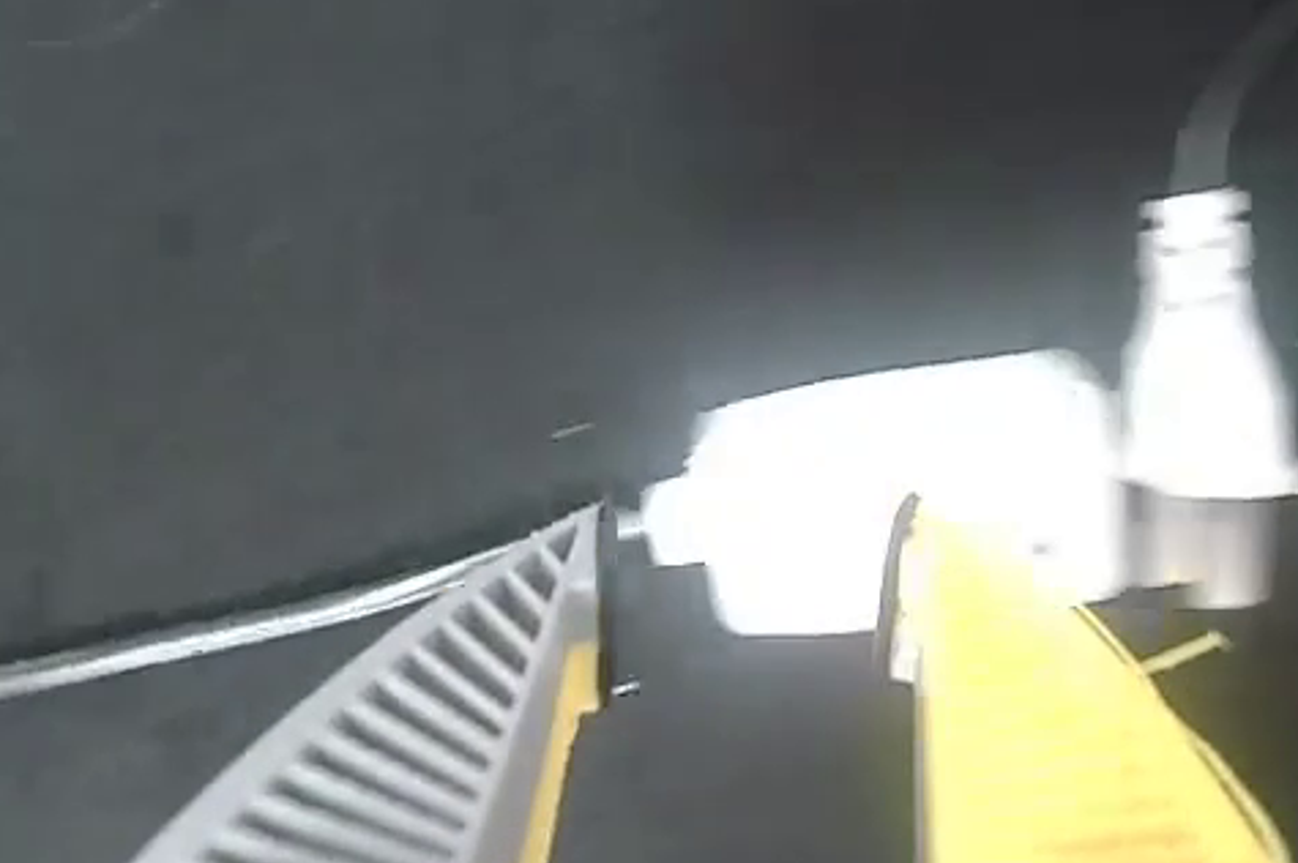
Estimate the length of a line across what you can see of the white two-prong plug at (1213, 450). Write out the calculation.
Real size ≈ 5.8 cm
Edge pixels: (1186, 195), (1230, 608)
Size in the image = √((1230 − 1186)² + (608 − 195)²) = 415 px
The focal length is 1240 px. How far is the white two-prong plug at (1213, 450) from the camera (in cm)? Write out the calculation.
Depth = focal length × real size / size in the image = 1240 × 5.8 / 415 = 17.3 cm
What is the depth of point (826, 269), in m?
0.167
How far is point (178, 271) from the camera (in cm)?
16.3
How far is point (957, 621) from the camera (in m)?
0.107
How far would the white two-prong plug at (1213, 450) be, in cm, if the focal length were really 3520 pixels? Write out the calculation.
Depth = focal length × real size / size in the image = 3520 × 5.8 / 415 = 49.2 cm
